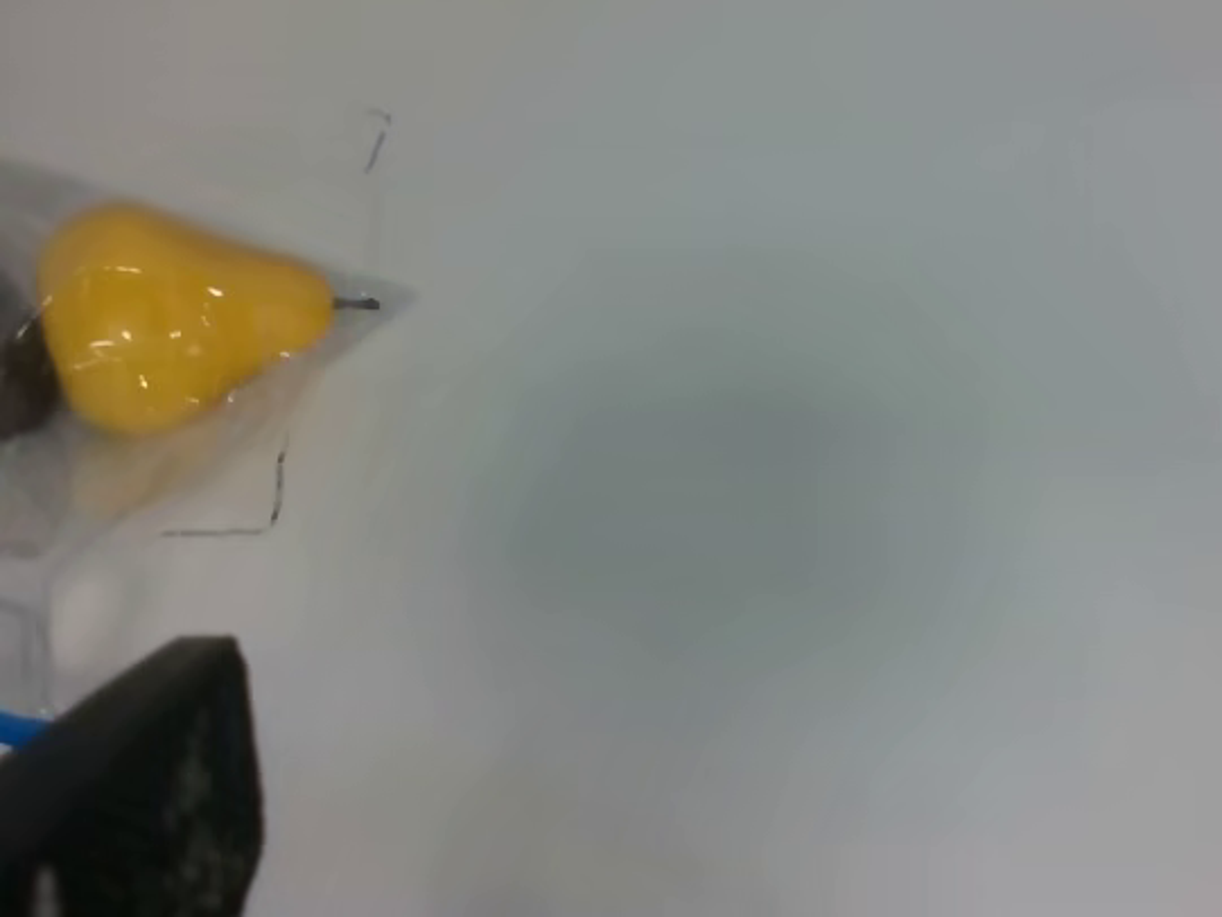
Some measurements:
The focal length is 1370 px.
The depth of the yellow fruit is 45 cm.
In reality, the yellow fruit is 7 cm wide.
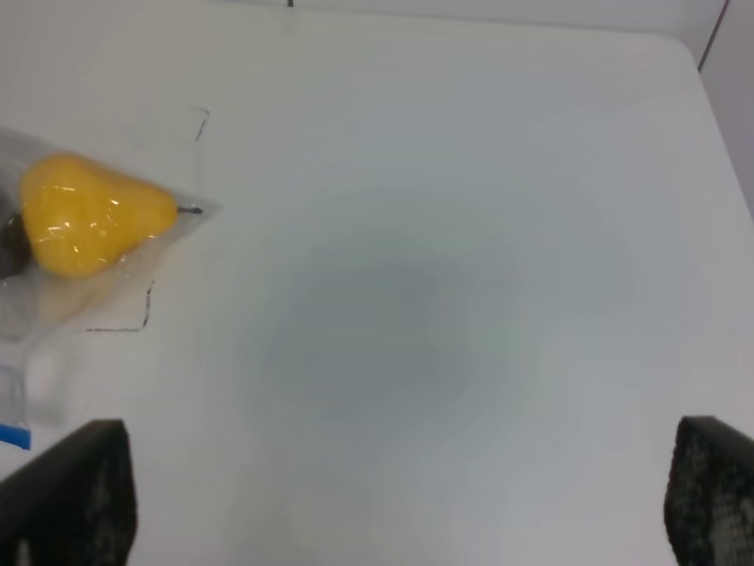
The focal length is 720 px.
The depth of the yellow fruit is 44 cm.
